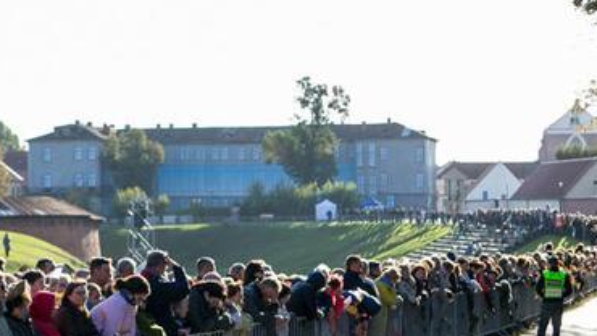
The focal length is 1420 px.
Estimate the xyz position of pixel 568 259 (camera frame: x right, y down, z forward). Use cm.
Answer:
(768, 260, 4082)

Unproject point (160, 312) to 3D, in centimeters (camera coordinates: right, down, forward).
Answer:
(-154, 161, 1572)

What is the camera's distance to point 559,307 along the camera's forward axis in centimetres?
2626

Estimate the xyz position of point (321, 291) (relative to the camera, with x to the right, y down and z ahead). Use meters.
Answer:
(0.33, 1.75, 20.06)

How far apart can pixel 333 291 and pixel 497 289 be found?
12.2 meters

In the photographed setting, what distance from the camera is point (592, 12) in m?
31.6

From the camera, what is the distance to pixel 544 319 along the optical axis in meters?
26.3

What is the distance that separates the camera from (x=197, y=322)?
16290 mm

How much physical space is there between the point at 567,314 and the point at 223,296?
2491 cm

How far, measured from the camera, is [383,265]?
91.0 feet

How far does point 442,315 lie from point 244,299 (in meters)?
10.1

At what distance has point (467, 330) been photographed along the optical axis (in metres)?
29.5

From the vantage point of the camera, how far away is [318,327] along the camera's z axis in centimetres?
1999

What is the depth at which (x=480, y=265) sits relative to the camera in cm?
3104

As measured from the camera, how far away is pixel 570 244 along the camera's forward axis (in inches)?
2689

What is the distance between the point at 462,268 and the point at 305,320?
1138cm

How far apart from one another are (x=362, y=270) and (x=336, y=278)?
1762mm
